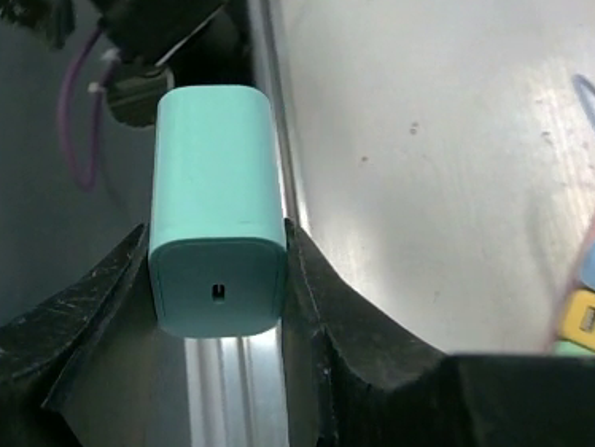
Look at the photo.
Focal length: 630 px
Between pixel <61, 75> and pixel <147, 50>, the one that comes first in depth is pixel <147, 50>.
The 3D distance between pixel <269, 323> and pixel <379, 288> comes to 34.3 cm.
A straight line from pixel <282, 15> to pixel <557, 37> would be 20.5 cm long.
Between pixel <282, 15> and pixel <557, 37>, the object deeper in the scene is pixel <282, 15>.
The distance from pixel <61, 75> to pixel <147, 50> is 21.0 cm.
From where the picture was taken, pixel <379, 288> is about 42.6 cm away.
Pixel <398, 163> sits 44.1 cm from the camera.
